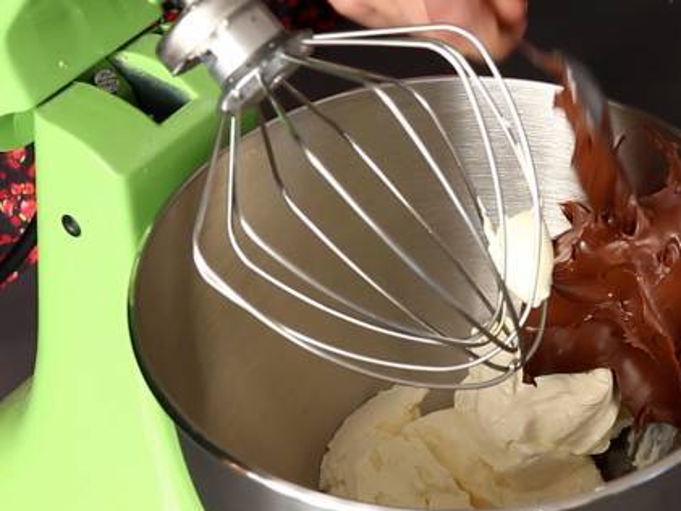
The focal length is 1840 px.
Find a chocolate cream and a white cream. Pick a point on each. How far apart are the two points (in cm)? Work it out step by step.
Chocolate cream: pixel (630, 278), depth: about 69.2 cm
White cream: pixel (476, 445), depth: about 71.9 cm
Offset in the image plane: about 8.6 cm
Depth offset = 71.9 - 69.2 = 2.7 cm
Straight-line distance = sqrt(offset in the image plane^2 + depth offset^2) = sqrt(8.6^2 + 2.7^2) = 9.0 cm
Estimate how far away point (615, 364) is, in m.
0.706
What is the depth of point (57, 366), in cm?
70.2
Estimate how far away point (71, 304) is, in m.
0.684
